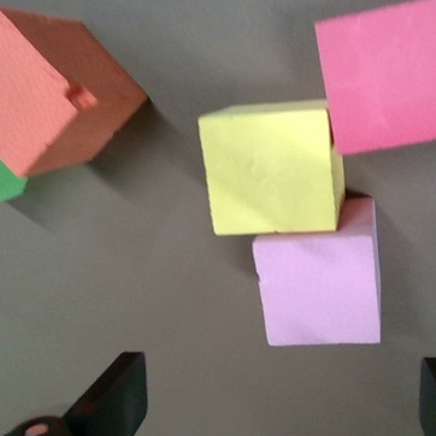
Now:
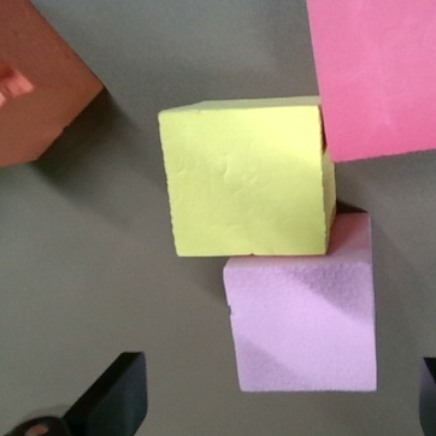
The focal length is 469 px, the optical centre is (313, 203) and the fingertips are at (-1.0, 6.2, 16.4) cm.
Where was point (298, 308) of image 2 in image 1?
[314, 275]
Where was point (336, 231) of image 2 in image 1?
[344, 212]
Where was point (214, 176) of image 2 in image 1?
[244, 169]
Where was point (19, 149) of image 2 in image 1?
[81, 151]
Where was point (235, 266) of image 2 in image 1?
[262, 242]
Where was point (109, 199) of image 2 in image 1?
[152, 190]
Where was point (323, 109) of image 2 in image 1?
[330, 112]
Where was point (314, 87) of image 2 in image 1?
[323, 93]
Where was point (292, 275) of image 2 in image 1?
[308, 248]
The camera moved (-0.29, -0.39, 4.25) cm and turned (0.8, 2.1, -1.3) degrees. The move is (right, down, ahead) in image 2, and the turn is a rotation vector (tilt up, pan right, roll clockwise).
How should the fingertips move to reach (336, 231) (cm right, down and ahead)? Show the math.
Same point in image 1: (344, 212)
Lens distortion: small
With the camera's turn undone = (344, 212) rotated by (-0.8, -2.1, 1.3) degrees = (326, 219)
Shift in y = 219 − 231 = -12 px
Pixels from centre = 219 − 203 = 16 px
Depth = (focal length × move down − pixels from centre × move ahead) ÷ shift = (469 × (-0.39) − 16 × 4.25) ÷ (-12) = (-182.91 − 68) ÷ (-12) = -250.91 ÷ (-12) = 20.9 cm
Right of the camera = (x − centre x) × depth ÷ focal length = (336 − 313) × 20.9 ÷ 469 = 1.0 cm
Down from the camera = (y − centre y) × depth ÷ focal length = (231 − 203) × 20.9 ÷ 469 = 1.2 cm
Offset = (right, down, depth) − fingertips = (1.0, 1.2, 20.9) − (-1.0, 6.2, 16.4) = (2.0, -5.0, 4.5) cm
Would closing now pinch that exact spot? no
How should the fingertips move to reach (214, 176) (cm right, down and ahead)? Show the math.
Same point in image 1: (244, 169)
Lens distortion: small
With the camera's turn undone = (244, 169) rotated by (-0.8, -2.1, 1.3) degrees = (227, 174)
Shift in x = 227 − 214 = 13 px
Pixels from centre = 227 − 313 = -86 px
Depth = (focal length × move right − pixels from centre × move ahead) ÷ shift = (469 × (-0.29) − (-86) × 4.25) ÷ 13 = (-136.01 − (-365.5)) ÷ 13 = 229.49 ÷ 13 = 17.7 cm
Right of the camera = (x − centre x) × depth ÷ focal length = (214 − 313) × 17.7 ÷ 469 = -3.7 cm
Down from the camera = (y − centre y) × depth ÷ focal length = (176 − 203) × 17.7 ÷ 469 = -1.0 cm
Offset = (right, down, depth) − fingertips = (-3.7, -1.0, 17.7) − (-1.0, 6.2, 16.4) = (-2.7, -7.2, 1.3) cm
Would closing now pinch that exact spot? no
